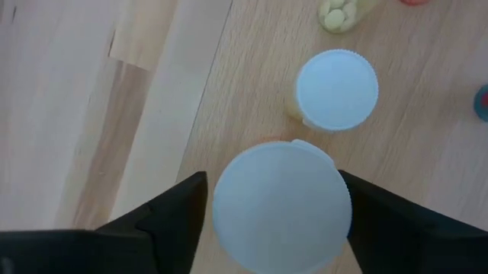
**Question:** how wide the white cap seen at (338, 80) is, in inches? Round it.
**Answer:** 1

